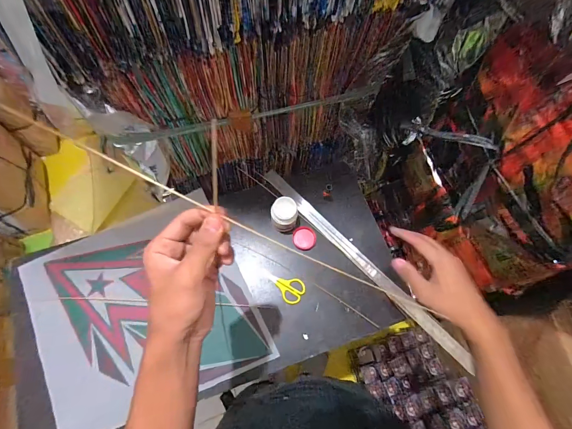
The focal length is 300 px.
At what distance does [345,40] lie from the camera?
21.23 inches

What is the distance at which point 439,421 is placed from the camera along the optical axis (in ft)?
3.165

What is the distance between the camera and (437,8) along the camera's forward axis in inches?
20.15

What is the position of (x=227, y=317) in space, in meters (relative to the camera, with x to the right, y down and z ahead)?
(-0.121, 0.214, 0.623)

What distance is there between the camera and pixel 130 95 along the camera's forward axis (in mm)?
506

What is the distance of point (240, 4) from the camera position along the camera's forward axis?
418 millimetres

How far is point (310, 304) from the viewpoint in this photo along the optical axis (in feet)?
2.100

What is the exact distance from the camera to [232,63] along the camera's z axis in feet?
1.665

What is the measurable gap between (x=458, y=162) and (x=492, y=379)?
42.8 centimetres

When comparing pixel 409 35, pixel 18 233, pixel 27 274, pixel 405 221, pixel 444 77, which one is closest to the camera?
pixel 409 35

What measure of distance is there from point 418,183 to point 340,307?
1.320 feet

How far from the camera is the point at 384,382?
111.9 centimetres

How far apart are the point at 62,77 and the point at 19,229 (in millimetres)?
1276

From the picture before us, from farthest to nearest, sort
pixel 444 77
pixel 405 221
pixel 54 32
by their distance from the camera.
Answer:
pixel 405 221 → pixel 444 77 → pixel 54 32

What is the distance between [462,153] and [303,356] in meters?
0.525

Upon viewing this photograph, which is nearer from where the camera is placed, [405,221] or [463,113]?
[463,113]

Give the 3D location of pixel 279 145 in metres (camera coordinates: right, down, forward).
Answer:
(-0.018, -0.181, 0.783)

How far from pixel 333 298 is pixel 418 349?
0.754m

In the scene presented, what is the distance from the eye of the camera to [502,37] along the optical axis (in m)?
0.459

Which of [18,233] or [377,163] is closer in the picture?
[377,163]

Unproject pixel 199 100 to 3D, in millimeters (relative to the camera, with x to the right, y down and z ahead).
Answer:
(-164, -217, 568)

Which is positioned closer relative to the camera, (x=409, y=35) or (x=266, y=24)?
(x=266, y=24)

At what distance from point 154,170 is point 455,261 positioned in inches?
24.87
